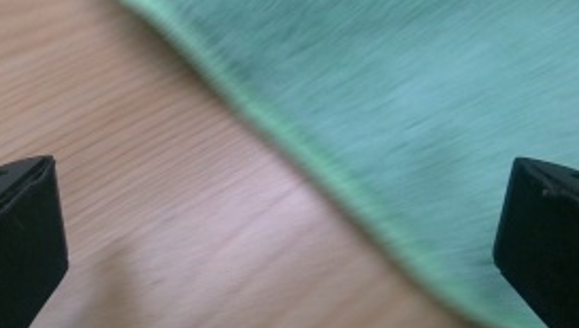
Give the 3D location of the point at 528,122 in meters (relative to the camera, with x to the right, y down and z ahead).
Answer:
(0.061, -0.010, 0.123)

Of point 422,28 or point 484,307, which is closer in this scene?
point 484,307

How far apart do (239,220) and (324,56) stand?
5.3 cm

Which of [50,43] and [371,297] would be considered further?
[50,43]

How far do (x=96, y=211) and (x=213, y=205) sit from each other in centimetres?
3.0

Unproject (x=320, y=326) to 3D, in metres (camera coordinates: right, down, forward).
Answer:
(0.007, 0.038, 0.108)

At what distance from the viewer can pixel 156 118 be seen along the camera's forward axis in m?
0.128

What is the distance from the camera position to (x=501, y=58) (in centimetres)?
13.3

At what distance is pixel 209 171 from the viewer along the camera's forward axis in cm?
12.2

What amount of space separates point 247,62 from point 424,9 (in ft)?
0.170

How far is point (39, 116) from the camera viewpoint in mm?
125

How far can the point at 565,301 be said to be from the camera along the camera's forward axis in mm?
79

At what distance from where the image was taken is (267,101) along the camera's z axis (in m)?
0.132

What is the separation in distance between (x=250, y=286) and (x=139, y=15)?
0.090 meters

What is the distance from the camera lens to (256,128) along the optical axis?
129 mm

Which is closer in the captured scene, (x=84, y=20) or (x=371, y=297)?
(x=371, y=297)

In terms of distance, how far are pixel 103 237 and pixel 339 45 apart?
0.082 metres

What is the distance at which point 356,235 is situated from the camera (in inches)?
4.65

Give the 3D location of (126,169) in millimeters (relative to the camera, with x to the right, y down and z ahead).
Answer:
(-44, 1, 121)

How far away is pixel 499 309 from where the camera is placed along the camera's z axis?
0.371ft
